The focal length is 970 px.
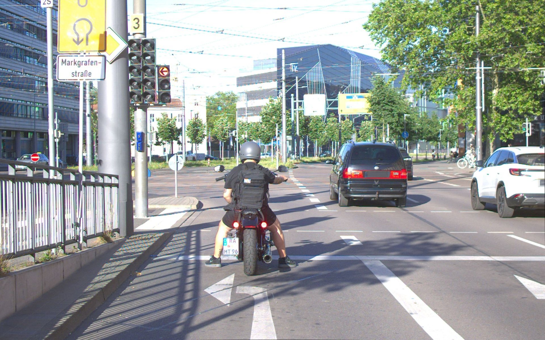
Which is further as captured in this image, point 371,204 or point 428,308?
point 371,204

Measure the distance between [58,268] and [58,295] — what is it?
47cm

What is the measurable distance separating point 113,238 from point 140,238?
1437mm

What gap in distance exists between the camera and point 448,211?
23590 millimetres

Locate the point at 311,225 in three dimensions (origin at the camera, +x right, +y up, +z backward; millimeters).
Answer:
(799, -1128, -18860)

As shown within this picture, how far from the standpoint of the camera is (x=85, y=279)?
402 inches

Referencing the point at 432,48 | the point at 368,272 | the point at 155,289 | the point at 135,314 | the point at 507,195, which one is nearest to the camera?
the point at 135,314

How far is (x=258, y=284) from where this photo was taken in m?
10.9

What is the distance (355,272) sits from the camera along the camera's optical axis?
1206 centimetres

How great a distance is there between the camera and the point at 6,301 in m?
7.60

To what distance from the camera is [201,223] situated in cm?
1900

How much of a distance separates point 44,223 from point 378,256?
559cm

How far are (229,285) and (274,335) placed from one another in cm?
288

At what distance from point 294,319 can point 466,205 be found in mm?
17617

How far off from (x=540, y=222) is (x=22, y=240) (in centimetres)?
1411

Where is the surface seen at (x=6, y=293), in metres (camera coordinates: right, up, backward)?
(-2.06, -0.99, -7.59)

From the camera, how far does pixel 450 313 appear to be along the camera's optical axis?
9004 mm

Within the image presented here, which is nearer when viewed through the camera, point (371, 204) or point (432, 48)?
point (371, 204)

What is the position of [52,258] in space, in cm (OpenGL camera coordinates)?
(-219, -92, -977)

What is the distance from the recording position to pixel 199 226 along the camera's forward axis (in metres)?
18.4

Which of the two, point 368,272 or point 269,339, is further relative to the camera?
point 368,272

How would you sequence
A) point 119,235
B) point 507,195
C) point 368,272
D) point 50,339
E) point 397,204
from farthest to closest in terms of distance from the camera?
point 397,204 > point 507,195 > point 119,235 > point 368,272 > point 50,339

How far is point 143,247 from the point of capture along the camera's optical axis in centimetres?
1353
